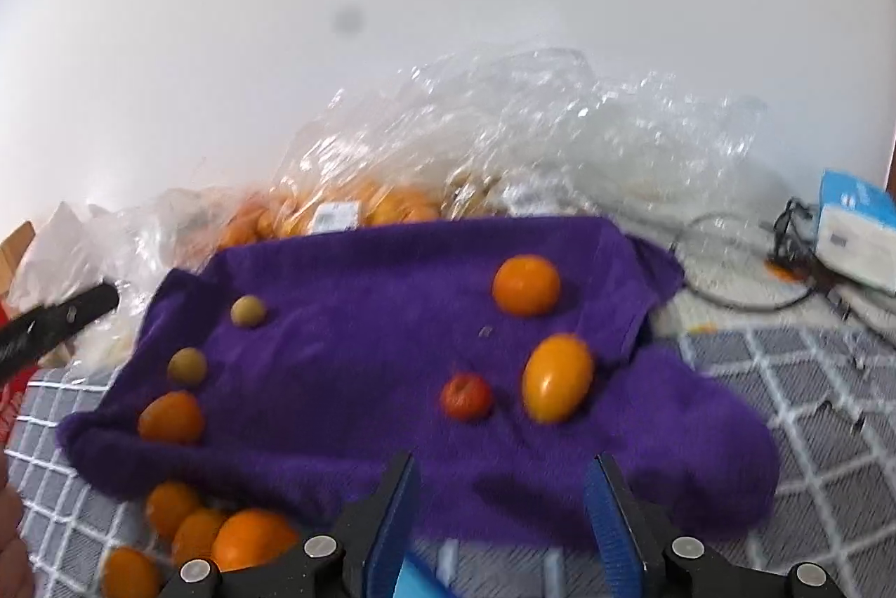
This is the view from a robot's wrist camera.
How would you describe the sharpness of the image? Somewhat soft and slightly blurred.
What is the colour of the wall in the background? The wall in the background is white.
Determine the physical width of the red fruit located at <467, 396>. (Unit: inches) 1.0 inches
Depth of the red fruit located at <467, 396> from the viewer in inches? 7.7 inches
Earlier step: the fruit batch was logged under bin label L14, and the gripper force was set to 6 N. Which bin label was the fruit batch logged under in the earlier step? The fruit batch was logged under bin label L14.
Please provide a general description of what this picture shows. The picture shows several orange, red and yellowish fruits on and around a purple cloth laid over a checked surface, with clear plastic bags behind it and gripper jaws at the lower edge.
